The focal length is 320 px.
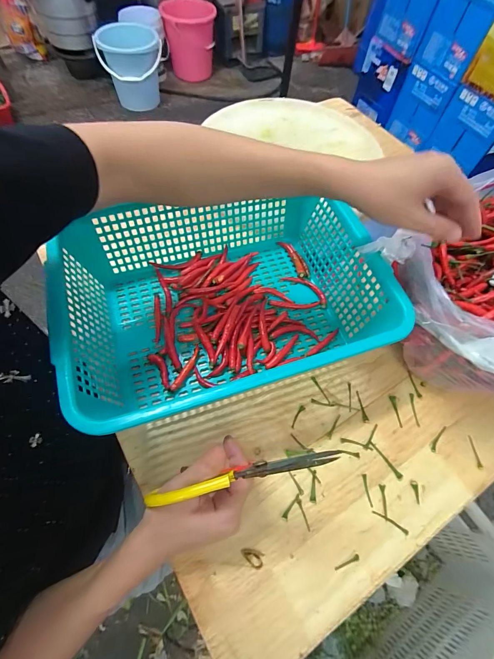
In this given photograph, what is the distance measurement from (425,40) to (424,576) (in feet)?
5.864

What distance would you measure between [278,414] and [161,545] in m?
0.191

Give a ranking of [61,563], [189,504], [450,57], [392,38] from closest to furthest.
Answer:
[189,504] → [61,563] → [450,57] → [392,38]

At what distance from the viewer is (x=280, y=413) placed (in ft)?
1.360

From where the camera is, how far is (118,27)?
1810 millimetres

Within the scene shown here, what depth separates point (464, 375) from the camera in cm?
38.6

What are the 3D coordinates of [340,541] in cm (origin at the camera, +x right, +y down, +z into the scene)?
(10.3, 23.5, 35.1)

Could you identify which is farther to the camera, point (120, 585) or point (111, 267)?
point (111, 267)

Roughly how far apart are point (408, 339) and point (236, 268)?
0.266m

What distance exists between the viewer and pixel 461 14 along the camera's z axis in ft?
3.383

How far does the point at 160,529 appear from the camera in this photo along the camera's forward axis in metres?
0.291

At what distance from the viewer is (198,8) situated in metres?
1.982

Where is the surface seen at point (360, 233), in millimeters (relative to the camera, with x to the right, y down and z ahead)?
(149, -125, 415)

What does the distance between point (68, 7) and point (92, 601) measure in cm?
269.2

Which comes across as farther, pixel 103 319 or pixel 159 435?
pixel 103 319

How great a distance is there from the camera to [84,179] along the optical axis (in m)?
0.269

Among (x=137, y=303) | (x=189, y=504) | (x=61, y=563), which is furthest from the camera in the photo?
(x=137, y=303)

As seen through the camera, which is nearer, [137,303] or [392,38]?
[137,303]

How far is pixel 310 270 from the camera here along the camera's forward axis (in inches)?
20.40

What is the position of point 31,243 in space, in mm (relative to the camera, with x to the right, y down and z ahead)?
(-189, -76, 278)

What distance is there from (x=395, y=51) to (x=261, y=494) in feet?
5.420

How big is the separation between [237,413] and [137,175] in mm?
293

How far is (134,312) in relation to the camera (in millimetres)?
471
